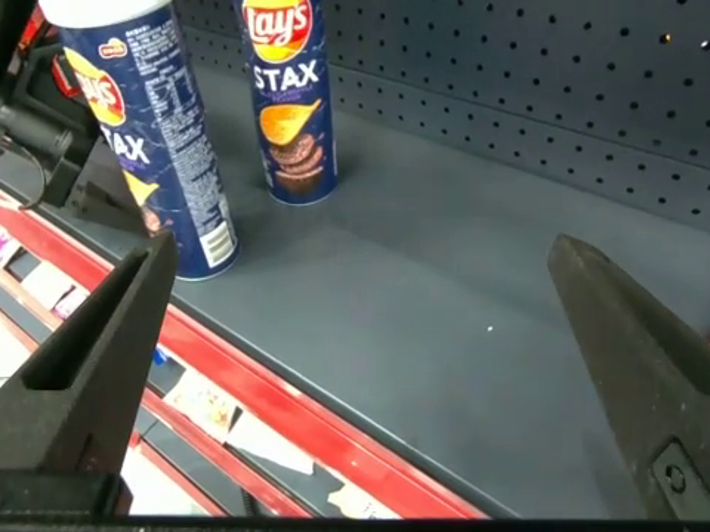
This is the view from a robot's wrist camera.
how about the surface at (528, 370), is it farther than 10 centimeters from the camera Yes
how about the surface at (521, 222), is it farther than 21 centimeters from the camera Yes
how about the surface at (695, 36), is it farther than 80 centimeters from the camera No
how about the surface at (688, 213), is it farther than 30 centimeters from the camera Yes
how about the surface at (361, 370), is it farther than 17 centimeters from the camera Yes
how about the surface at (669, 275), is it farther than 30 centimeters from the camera Yes
